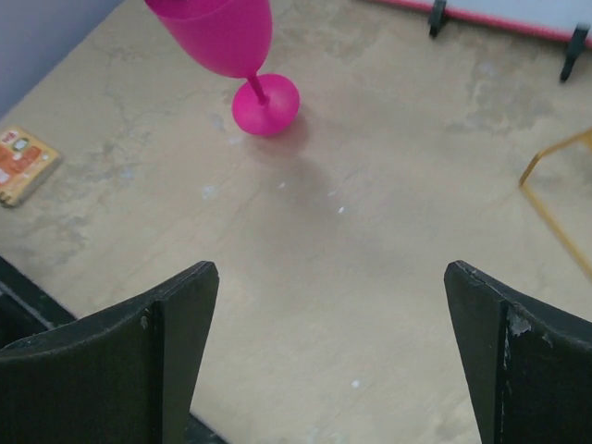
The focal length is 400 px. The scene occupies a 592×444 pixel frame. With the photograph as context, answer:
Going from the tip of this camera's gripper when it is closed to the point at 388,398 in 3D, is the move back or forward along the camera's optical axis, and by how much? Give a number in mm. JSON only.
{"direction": "forward", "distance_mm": 174}

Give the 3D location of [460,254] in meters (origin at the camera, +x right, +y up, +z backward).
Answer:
(0.151, -0.030, -0.357)

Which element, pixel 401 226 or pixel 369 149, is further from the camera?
pixel 369 149

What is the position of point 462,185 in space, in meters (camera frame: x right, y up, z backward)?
(0.165, 0.036, -0.384)

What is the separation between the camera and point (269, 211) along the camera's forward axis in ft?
1.388

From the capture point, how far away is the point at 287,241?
15.90 inches

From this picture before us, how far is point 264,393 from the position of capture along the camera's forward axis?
34.9 cm

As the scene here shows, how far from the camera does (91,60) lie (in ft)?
1.941

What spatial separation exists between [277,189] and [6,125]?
403 millimetres

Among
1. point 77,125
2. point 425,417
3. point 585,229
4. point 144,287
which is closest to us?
point 425,417

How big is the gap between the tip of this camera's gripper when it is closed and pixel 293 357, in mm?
231

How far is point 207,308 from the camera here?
142 millimetres

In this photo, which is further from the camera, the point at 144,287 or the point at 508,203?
the point at 144,287

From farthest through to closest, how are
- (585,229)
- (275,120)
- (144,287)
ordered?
1. (275,120)
2. (144,287)
3. (585,229)

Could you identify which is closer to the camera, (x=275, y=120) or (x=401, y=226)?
(x=401, y=226)

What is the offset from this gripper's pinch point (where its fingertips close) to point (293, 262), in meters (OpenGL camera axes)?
(-0.015, -0.022, -0.244)

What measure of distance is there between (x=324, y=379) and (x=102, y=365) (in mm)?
290

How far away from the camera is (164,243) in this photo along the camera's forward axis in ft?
1.433

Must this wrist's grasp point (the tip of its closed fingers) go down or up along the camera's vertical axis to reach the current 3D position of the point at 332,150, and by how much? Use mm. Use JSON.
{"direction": "up", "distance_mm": 95}

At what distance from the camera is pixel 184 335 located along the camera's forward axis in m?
0.121

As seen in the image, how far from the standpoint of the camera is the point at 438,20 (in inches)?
17.46

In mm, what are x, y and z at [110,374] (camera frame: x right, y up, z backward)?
(-37, -30, -83)

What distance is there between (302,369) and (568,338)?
0.301m

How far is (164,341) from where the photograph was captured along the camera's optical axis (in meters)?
0.106

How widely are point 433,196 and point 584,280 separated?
15.1 cm

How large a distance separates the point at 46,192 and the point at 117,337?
0.497 meters

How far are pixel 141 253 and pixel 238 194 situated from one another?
11.8 cm
